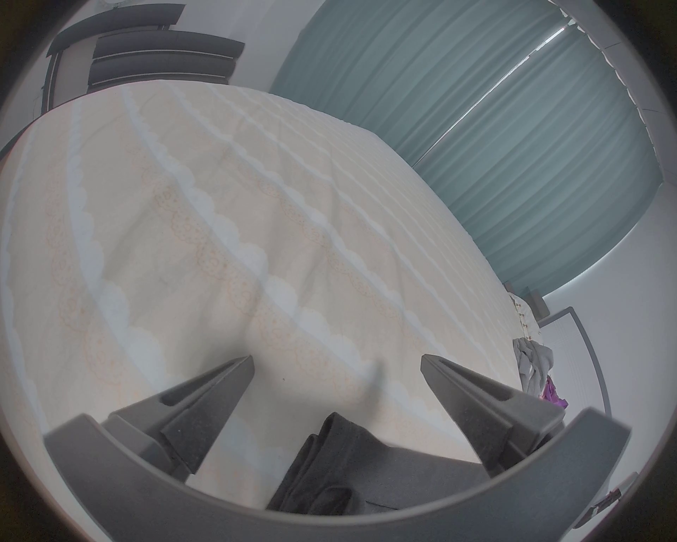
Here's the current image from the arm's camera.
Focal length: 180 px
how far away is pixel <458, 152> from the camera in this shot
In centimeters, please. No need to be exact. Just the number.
104

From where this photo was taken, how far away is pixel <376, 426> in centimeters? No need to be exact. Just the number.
10

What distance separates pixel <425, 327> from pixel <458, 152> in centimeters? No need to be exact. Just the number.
149

